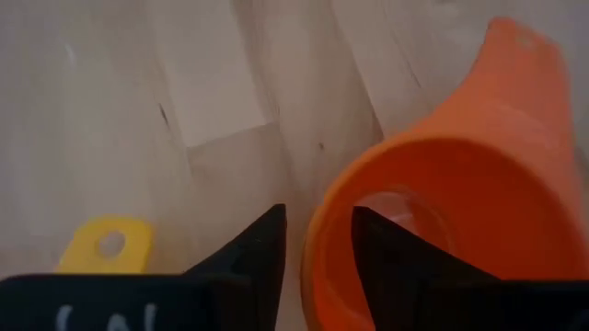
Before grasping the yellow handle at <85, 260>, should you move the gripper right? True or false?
false

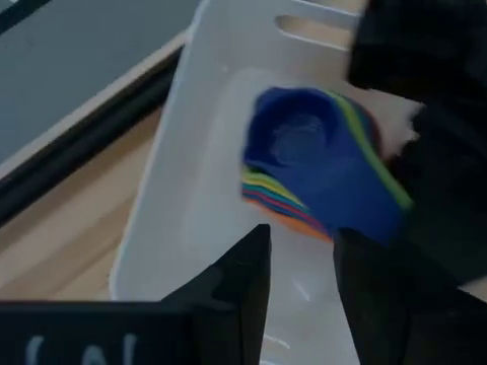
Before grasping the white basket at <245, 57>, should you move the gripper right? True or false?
false

